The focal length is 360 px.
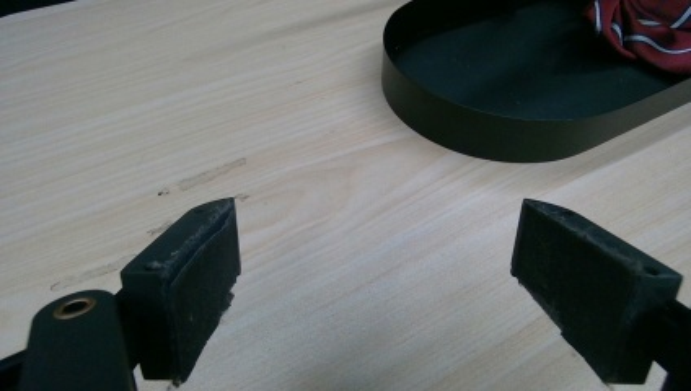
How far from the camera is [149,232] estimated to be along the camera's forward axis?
0.18 m

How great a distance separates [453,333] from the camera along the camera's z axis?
0.475ft

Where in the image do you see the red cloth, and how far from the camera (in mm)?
(644, 25), 245 mm

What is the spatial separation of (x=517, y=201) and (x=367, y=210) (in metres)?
0.08

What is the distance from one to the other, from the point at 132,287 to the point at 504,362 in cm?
13.3

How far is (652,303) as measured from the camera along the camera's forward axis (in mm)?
63

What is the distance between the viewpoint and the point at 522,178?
0.628 ft

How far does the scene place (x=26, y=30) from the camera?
1.084 ft

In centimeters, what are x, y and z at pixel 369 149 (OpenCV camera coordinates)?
(1.4, -2.8, 21.1)

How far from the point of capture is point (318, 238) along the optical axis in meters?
0.18

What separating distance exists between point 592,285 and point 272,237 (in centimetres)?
13.7

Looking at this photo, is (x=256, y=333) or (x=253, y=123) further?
(x=253, y=123)

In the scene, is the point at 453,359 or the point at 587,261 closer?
the point at 587,261

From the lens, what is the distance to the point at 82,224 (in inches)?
7.49

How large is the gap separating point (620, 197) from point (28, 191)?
1.077 feet

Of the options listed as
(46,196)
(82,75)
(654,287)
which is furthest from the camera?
(82,75)

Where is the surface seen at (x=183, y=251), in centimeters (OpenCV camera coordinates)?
(-3.3, 1.1, 7.1)

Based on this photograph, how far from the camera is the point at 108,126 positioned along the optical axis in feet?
0.78
